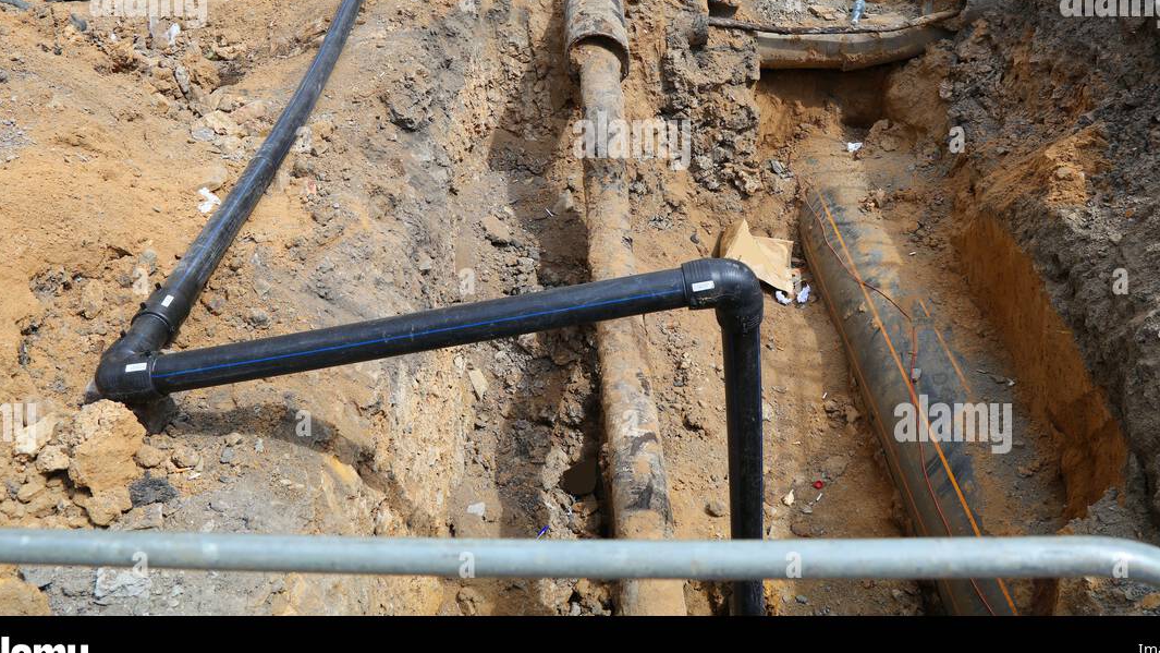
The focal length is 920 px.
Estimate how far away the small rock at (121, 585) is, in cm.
261.5
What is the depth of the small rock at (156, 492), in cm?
291.2
